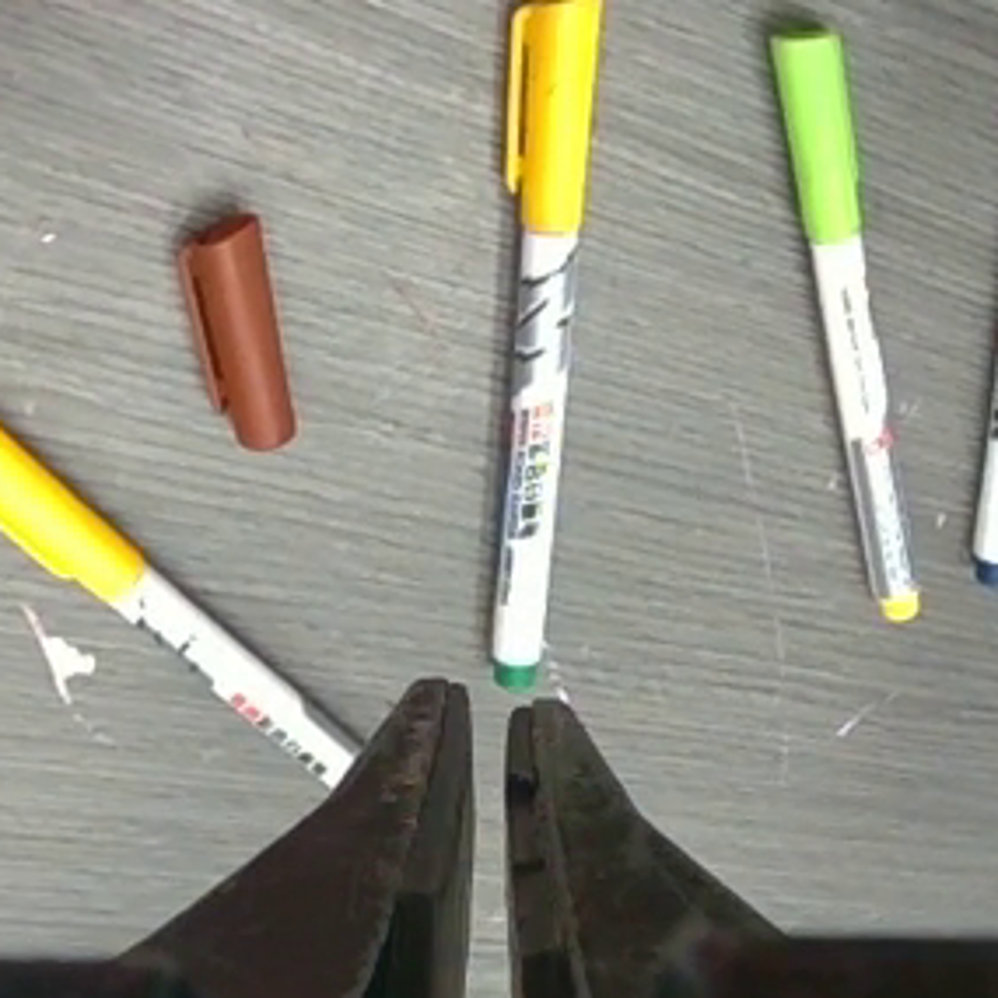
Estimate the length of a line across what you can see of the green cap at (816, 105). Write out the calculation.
Real size ≈ 4.1 cm
Endpoints: (803, 28), (839, 239)
Apparent size = √((839 − 803)² + (239 − 28)²) = 214 px
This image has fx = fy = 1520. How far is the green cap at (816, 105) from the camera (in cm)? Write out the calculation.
Depth = focal length × real size / apparent size = 1520 × 4.1 / 214 = 29.1 cm
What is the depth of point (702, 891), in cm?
9.1
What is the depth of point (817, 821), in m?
0.388
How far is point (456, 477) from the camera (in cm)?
30.1
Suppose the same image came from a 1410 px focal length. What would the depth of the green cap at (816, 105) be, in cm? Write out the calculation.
Depth = focal length × real size / apparent size = 1410 × 4.1 / 214 = 27.0 cm
